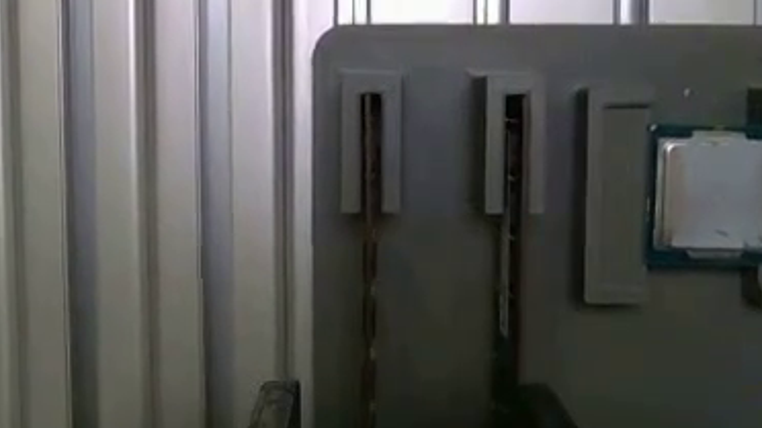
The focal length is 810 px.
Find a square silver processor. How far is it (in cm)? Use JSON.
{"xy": [720, 177], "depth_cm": 20.9}
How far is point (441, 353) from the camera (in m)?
0.226
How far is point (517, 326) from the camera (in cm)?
22.1
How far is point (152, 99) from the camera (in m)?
0.231
